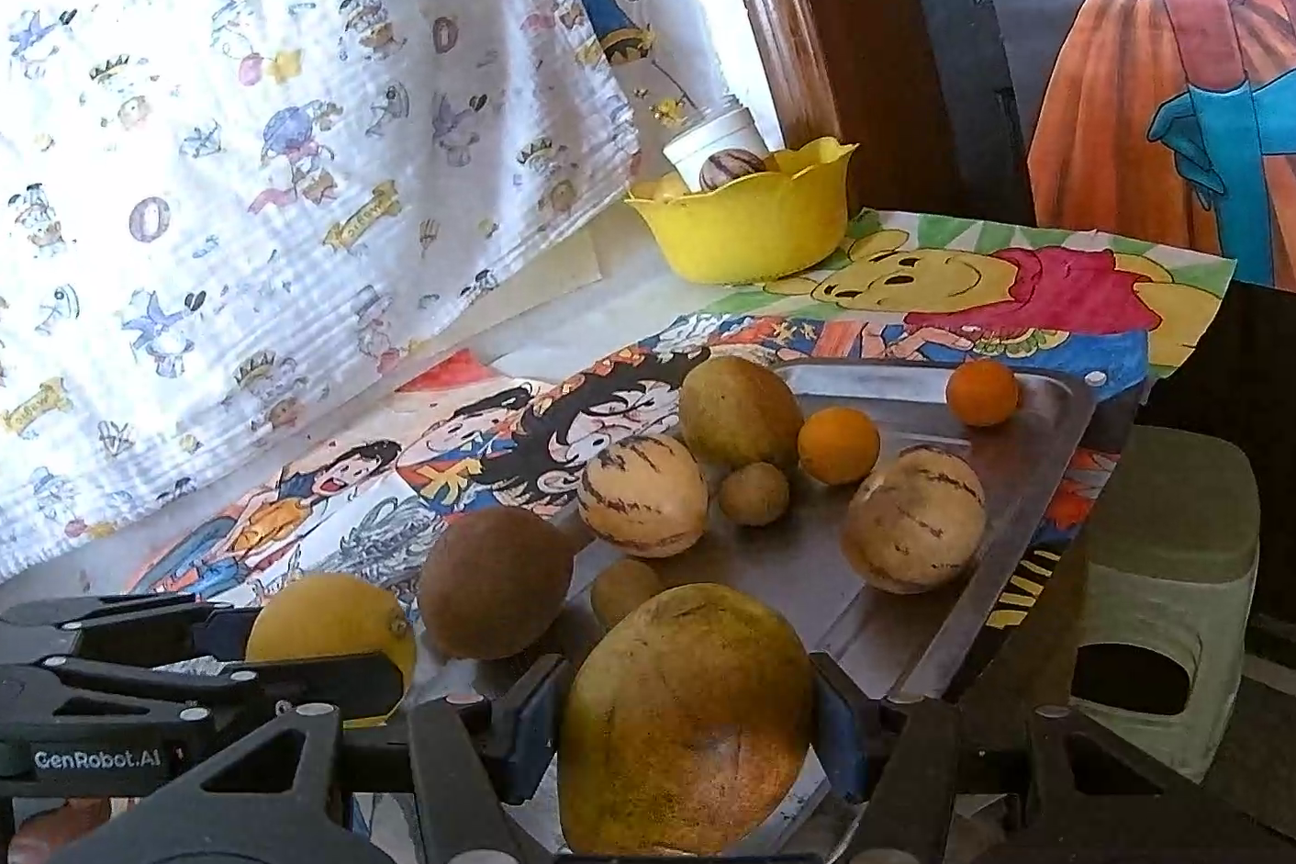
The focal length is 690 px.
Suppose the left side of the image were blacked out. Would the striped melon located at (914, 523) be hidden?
no

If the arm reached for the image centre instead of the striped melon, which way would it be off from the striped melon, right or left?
left

